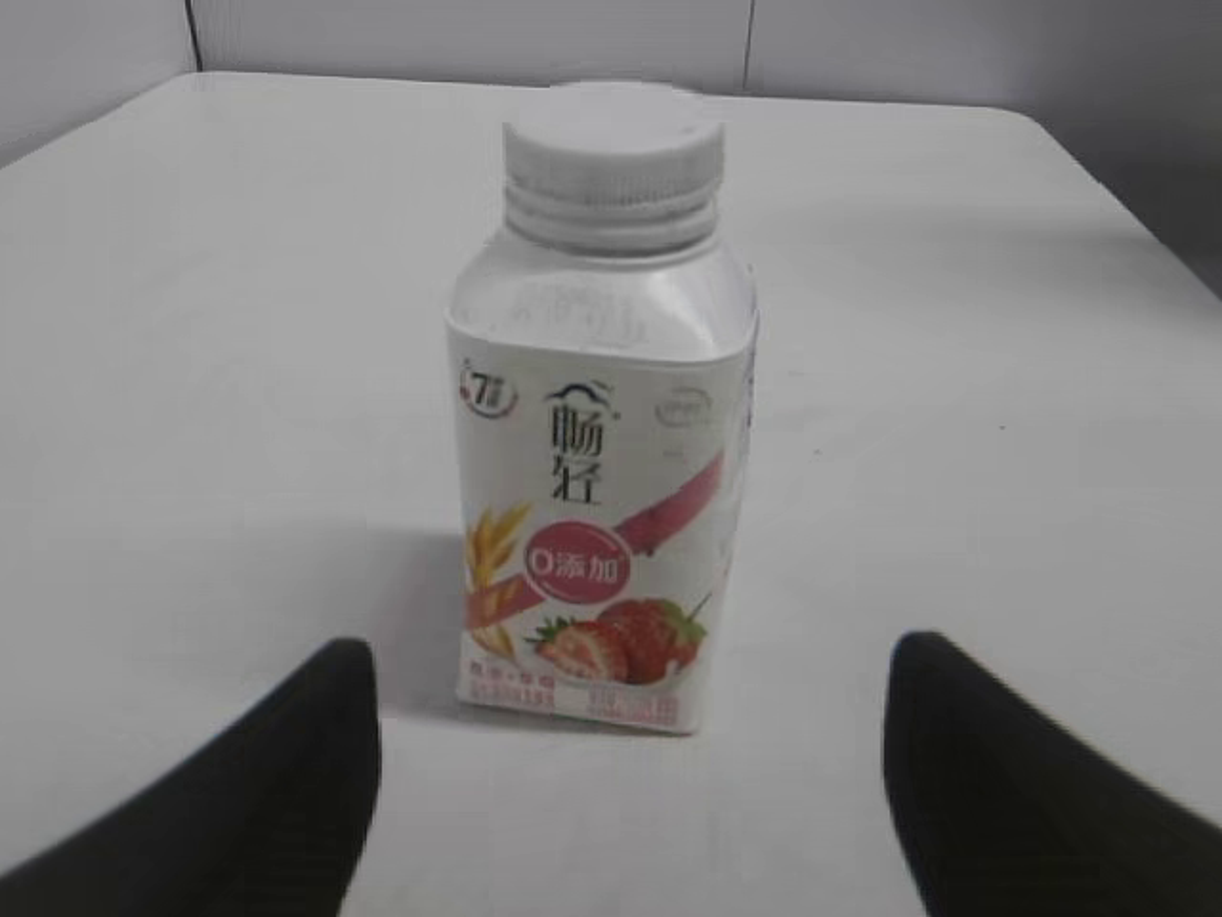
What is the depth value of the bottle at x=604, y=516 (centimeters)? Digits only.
17.0
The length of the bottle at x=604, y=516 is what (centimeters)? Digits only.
12.7
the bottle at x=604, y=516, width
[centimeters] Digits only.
5.6
